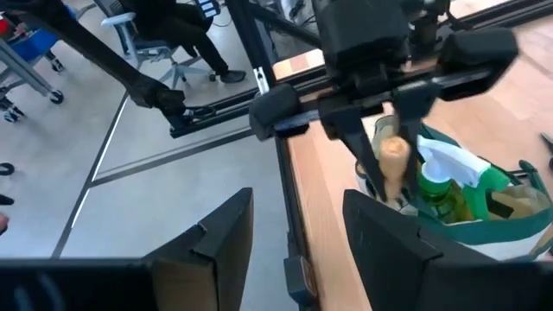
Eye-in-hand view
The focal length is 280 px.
Depth estimate for the green sprayer seen at [439, 192], please. Measure in millimetres.
Answer:
276 millimetres
Is the green sprayer seen at [439, 192] left or right of the gripper, and by how much? Measure in millimetres.
Answer:
right by 152 millimetres
